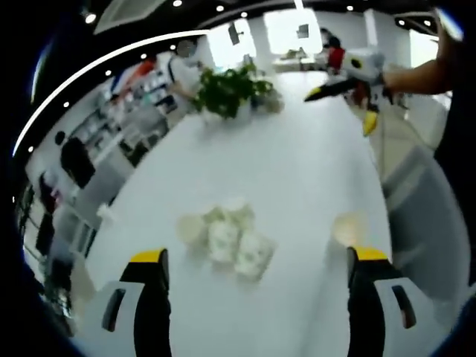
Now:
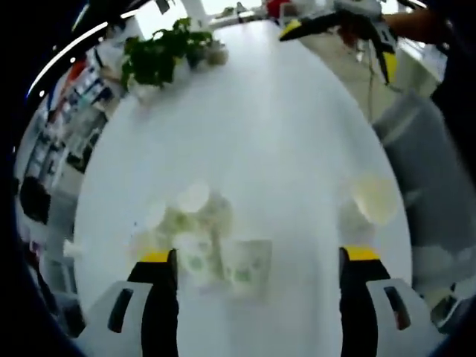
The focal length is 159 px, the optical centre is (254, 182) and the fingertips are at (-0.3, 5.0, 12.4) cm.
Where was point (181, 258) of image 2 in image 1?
[211, 239]
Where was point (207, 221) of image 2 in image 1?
[238, 221]
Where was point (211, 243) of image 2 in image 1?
[236, 235]
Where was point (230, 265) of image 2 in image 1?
[244, 249]
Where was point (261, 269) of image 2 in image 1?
[262, 257]
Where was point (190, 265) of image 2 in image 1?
[217, 245]
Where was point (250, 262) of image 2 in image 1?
[257, 250]
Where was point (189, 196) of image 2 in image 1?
[229, 203]
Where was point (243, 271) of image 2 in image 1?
[251, 254]
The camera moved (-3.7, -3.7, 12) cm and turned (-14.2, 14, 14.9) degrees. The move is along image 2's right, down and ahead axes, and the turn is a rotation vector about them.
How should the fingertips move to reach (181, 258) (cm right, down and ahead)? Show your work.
In image 1: (211, 239)
Lens distortion: too large to triangulate
Depth by eye ≈ 19.1 cm
Right of the camera ≈ -10.3 cm
Down from the camera ≈ 10.9 cm
From the fingertips = (right, down, depth) - fingertips = (-10.3, 10.9, 19.1) - (-0.3, 5.0, 12.4) = (-10.0, 5.9, 6.7) cm
Between the fingers? no
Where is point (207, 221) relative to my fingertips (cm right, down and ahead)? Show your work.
In image 1: (238, 221)
Lens distortion: small
Without the rotation = (238, 221) rotated by (14.2, -14, -14.9) degrees = (204, 190)
Disparity in y = 190 - 221 = -31 px
Pixels from centre = 190 - 182 = 8 px
Depth = (focal length * move down - pixels from centre * move ahead) / disparity = (159 * (-3.7) - 8 * 12) / (-31) = (-588.3 - 96) / (-31) = -684.3 / (-31) = 22.1 cm
Right of the camera ≈ -6.8 cm
Down from the camera ≈ 5.7 cm
From the fingertips = (right, down, depth) - fingertips = (-6.8, 5.7, 22.1) - (-0.3, 5.0, 12.4) = (-6.5, 0.7, 9.7) cm
Between the fingers? no
